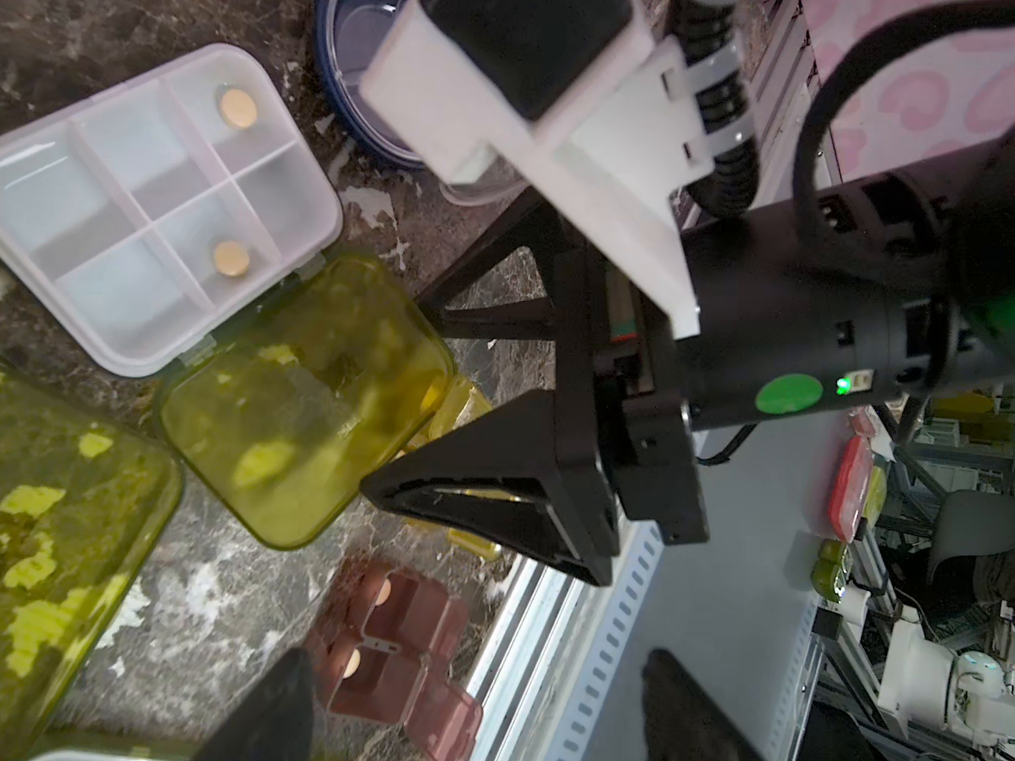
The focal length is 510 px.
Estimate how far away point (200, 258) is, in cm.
16.4
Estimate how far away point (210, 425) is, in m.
0.18
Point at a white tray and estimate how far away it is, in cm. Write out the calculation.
Location: (109, 194)
Edges: (29, 286), (281, 101)
Apparent size = √((281 − 29)² + (286 − 101)²) = 313 px
Physical size ≈ 9.3 cm
Distance from the camera = focal length × physical size / apparent size = 510 × 9.3 / 313 = 15.2 cm
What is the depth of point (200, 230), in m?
0.16
